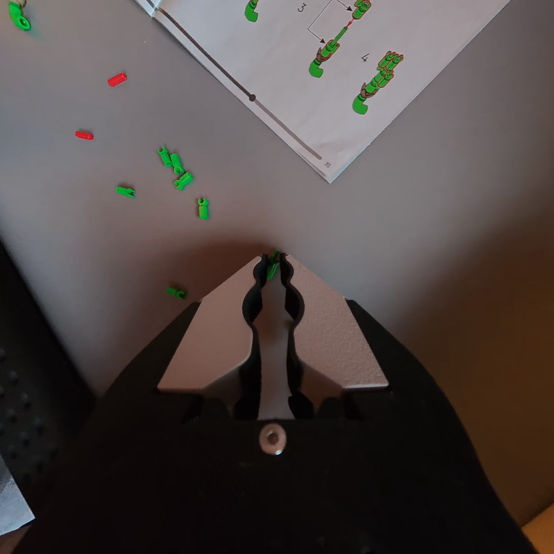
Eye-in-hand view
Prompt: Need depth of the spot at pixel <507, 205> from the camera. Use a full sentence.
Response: The range from the camera to the spot at pixel <507, 205> is 12.6 cm.

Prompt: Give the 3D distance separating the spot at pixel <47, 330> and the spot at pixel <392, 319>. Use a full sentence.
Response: The distance of the spot at pixel <47, 330> from the spot at pixel <392, 319> is about 27.8 cm.

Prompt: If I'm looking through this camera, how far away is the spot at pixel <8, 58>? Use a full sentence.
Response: Looking through the camera, the spot at pixel <8, 58> is about 21.6 cm away.

